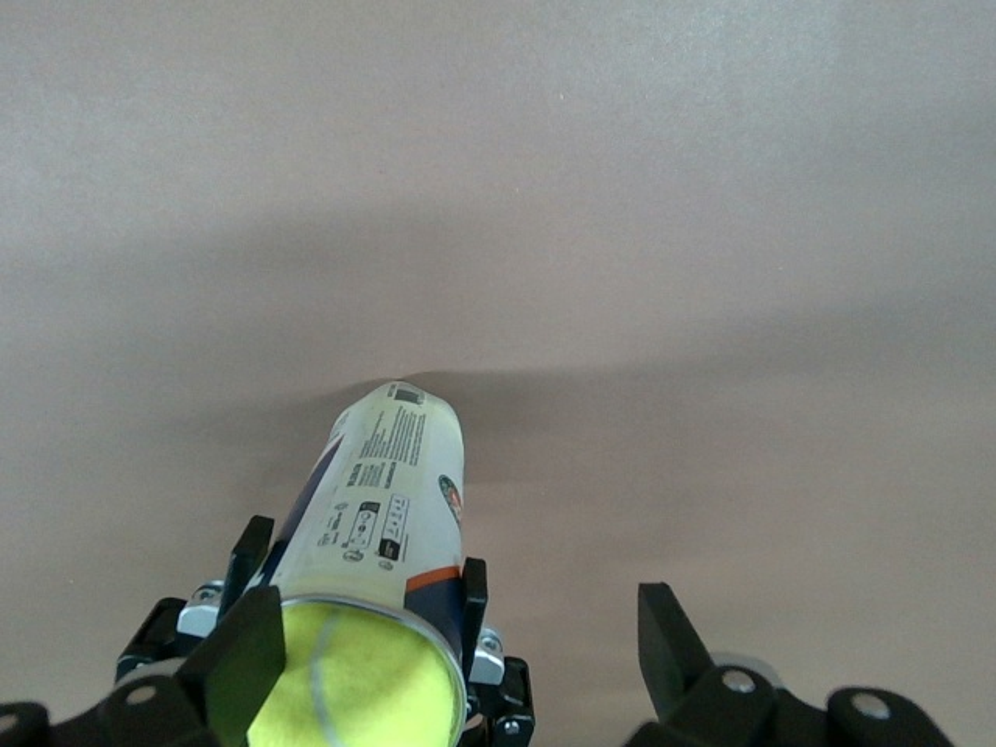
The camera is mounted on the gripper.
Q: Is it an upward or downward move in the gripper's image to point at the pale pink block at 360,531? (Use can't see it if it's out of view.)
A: can't see it
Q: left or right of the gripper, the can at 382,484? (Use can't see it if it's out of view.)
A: Left
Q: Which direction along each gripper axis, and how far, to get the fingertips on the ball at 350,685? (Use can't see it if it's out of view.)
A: Left by 2.8 cm; down by 2.0 cm; back by 1.0 cm
